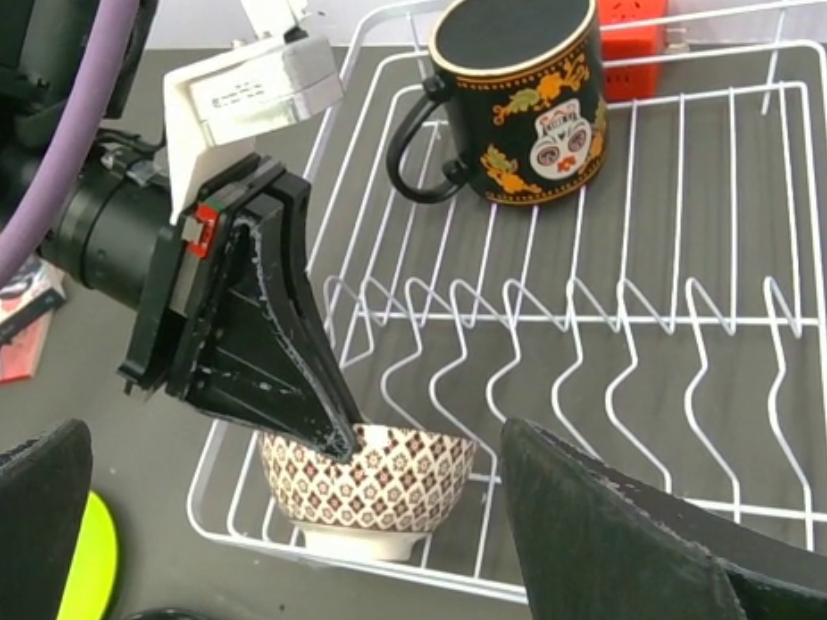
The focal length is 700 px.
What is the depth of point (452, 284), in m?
0.491
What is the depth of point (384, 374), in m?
0.479
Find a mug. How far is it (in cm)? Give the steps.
Pixel: (517, 81)
Opposite edges: (424, 88), (602, 88)
Span in the image = 602 - 424 = 178 px
Actual span ≈ 11.2 cm
Distance = focal length × actual span / span in the image = 700 × 11.2 / 178 = 44.0 cm
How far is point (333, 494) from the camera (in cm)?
32.2
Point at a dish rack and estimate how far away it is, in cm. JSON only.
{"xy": [679, 315], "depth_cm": 42.5}
